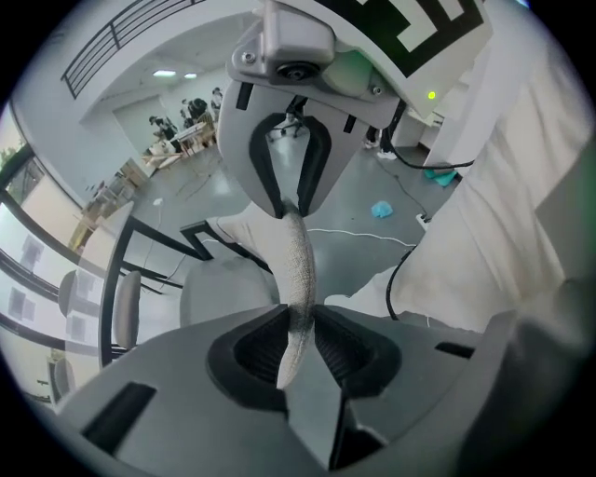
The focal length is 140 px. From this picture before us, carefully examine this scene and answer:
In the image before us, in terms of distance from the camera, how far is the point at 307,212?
123mm

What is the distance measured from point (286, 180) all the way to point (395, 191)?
1208mm

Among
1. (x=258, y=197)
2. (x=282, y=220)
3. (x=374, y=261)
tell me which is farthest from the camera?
(x=374, y=261)

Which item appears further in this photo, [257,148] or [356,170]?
[356,170]

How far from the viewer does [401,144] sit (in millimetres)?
1801

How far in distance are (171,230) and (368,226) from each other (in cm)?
211.6

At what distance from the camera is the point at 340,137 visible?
0.076m

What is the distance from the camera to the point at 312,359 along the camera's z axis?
2.230 feet

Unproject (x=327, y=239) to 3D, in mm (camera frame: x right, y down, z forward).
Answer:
(212, 27, 1086)

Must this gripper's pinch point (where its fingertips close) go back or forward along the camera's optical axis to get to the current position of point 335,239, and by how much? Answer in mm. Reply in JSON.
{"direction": "forward", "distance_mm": 968}

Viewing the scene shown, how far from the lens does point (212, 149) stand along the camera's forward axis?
7.676 feet

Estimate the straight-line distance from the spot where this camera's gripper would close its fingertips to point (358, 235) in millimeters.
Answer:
1073

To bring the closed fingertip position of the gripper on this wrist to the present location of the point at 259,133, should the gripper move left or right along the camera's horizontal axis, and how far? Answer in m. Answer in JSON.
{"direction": "left", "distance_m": 0.032}

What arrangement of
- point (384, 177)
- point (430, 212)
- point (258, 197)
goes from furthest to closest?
1. point (384, 177)
2. point (430, 212)
3. point (258, 197)

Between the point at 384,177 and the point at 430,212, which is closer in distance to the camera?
the point at 430,212

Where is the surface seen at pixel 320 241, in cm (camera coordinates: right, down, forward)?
(16.0, 4.1, 108.3)

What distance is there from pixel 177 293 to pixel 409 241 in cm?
206.4

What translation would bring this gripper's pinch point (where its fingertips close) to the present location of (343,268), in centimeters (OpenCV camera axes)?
(29.6, 17.6, 84.6)

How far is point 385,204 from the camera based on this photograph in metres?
1.134

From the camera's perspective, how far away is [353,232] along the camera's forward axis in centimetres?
109.6

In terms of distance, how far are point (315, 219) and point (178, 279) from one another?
1.370 m

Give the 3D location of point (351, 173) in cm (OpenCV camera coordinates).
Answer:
(59.1, -72.5, 148.7)

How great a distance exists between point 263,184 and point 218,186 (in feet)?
6.369

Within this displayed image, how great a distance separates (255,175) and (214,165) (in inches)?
101.12

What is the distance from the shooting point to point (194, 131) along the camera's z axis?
1600mm

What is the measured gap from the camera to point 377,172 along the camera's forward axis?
1473 millimetres
